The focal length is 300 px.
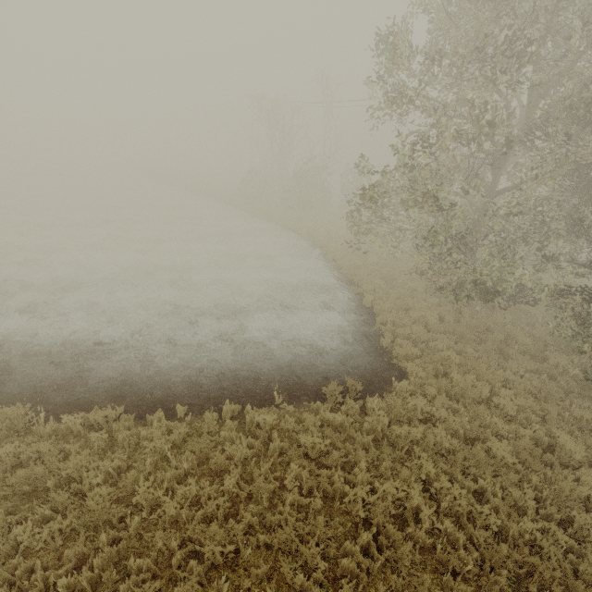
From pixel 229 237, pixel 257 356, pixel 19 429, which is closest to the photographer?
pixel 19 429

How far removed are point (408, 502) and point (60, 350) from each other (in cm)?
1006

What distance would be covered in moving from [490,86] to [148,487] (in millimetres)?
13634

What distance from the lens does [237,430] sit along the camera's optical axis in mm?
6996

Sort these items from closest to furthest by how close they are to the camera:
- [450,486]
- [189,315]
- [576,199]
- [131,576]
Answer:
[131,576] < [450,486] < [189,315] < [576,199]

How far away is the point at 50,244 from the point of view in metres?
17.2

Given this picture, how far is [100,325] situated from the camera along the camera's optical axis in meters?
10.3

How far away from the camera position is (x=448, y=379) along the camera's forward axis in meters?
8.81

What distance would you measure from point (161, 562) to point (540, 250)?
13.6m

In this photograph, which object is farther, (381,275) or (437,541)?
(381,275)

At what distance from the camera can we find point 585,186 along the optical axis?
915cm

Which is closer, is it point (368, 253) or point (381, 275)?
point (381, 275)

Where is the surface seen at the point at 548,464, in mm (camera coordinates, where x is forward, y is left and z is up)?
(7086, -6034, -4041)

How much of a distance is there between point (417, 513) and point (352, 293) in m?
10.1

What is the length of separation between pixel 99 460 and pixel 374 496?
5.35 metres

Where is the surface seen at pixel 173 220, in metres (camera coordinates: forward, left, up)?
(25.36, 10.50, 6.46)

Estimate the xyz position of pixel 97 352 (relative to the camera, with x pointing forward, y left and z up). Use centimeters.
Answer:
(898, 602, -173)

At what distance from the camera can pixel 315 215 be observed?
93.7 feet

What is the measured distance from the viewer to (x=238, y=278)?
1557cm

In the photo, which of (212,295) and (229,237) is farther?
(229,237)

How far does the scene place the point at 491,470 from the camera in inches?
255

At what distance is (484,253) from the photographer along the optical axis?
10.4 metres
